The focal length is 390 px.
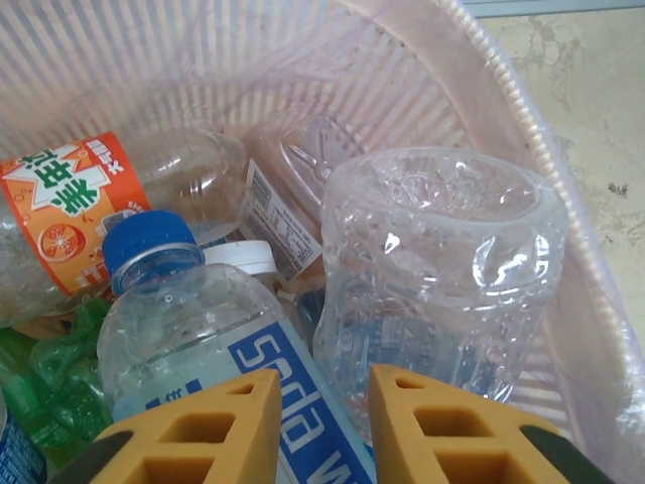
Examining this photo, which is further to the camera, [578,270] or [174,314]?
[174,314]

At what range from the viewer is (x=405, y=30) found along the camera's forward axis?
0.423 feet

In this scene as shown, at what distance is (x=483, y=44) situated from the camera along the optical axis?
113 mm

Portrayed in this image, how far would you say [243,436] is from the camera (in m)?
0.06

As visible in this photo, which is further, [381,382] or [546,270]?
[546,270]

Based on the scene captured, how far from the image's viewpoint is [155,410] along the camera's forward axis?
0.07 meters

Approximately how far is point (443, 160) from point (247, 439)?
0.322ft

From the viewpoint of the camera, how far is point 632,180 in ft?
1.68

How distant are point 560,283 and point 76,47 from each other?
21.7cm

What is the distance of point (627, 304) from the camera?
46.4cm

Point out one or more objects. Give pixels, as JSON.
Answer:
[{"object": "blue label", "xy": [308, 415]}]

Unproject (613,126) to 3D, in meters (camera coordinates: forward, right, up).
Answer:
(0.528, 0.401, 0.153)

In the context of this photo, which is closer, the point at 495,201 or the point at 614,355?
the point at 614,355

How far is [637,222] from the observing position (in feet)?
1.63

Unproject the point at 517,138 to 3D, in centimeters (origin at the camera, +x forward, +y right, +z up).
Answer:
(11.1, 5.6, 2.9)

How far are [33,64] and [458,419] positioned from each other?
0.738 ft

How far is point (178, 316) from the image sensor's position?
12.8 cm

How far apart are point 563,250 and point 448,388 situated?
0.186ft
